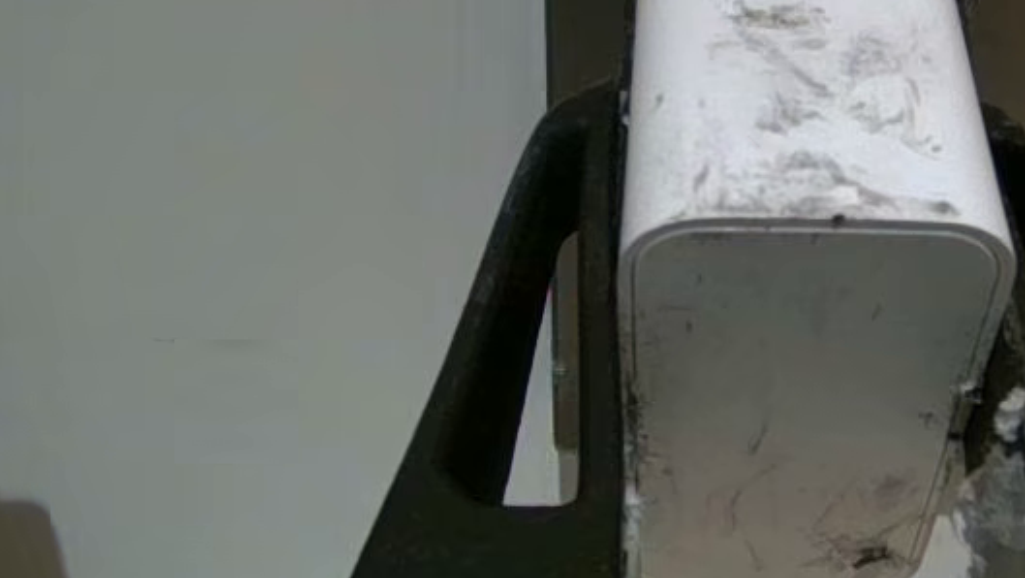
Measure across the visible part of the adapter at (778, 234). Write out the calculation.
Actual size ≈ 2.8 cm
Edge pixels: (621, 234), (1010, 234)
Size in pixels = 1010 − 621 = 389 px
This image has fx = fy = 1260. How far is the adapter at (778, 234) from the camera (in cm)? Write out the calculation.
Distance from the camera = focal length × actual size / size in pixels = 1260 × 2.8 / 389 = 9.1 cm
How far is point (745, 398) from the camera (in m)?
0.102
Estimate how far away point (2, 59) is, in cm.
16.9
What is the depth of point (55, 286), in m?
0.184
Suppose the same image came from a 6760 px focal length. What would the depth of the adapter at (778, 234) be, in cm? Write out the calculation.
Distance from the camera = focal length × actual size / size in pixels = 6760 × 2.8 / 389 = 48.7 cm
